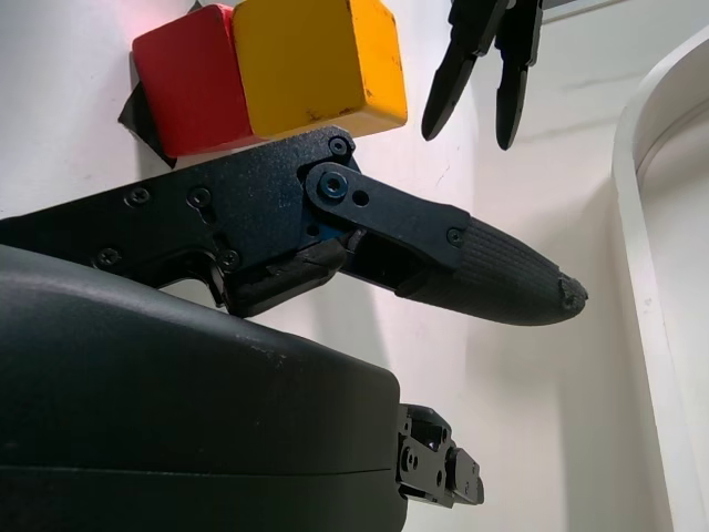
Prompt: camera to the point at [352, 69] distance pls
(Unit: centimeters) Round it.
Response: 14

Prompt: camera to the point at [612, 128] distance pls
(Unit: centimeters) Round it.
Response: 87

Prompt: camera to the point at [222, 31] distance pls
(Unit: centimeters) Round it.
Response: 15

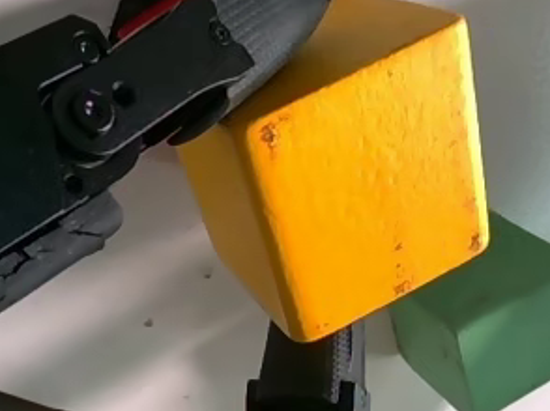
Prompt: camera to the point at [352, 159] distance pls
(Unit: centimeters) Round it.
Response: 13

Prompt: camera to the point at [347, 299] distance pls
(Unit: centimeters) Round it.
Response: 14

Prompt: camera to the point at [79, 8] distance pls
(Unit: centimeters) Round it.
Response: 19

